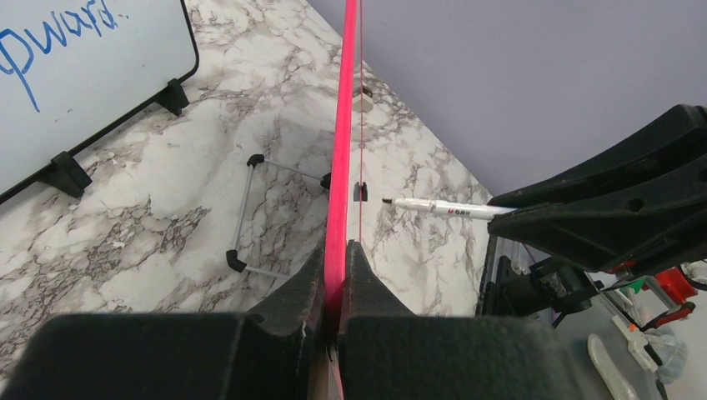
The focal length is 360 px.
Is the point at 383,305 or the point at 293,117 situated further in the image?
the point at 293,117

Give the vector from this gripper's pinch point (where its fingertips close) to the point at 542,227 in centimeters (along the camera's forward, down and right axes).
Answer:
(8.4, -0.4, 12.8)

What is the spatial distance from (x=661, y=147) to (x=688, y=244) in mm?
59

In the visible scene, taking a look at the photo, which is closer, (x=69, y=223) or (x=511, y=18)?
(x=69, y=223)

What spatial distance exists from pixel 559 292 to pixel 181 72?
1.952ft

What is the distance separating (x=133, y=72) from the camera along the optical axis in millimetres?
342

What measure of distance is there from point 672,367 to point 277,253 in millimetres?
949

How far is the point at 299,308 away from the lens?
0.08 meters

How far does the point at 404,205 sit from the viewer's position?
244 mm

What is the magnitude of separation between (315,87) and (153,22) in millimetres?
301

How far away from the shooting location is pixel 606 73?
0.66 m

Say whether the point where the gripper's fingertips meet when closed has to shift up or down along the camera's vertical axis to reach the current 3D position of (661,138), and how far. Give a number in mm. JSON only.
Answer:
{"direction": "up", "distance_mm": 56}

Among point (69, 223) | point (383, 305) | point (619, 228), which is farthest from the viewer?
point (69, 223)

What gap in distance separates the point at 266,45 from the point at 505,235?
517mm

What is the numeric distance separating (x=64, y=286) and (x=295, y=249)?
0.21m

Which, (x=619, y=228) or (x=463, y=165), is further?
(x=463, y=165)

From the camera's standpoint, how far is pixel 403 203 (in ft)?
0.80

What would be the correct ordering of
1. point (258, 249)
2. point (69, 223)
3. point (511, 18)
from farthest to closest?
1. point (511, 18)
2. point (258, 249)
3. point (69, 223)

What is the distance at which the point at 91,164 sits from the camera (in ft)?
1.07

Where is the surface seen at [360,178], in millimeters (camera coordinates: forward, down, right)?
(561, -39, 5)

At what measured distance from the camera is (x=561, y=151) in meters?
0.76

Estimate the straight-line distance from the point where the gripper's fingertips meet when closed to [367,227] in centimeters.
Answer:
36.5

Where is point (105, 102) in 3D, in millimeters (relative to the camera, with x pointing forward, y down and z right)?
(322, -91, -227)

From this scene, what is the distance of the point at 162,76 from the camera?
0.38m

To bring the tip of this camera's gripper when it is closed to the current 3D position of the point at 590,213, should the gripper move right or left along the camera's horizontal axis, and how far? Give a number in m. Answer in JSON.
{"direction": "right", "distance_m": 0.145}

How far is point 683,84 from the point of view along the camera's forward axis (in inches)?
24.64

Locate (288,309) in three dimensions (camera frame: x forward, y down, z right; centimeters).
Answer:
(7.9, 2.3, -1.5)
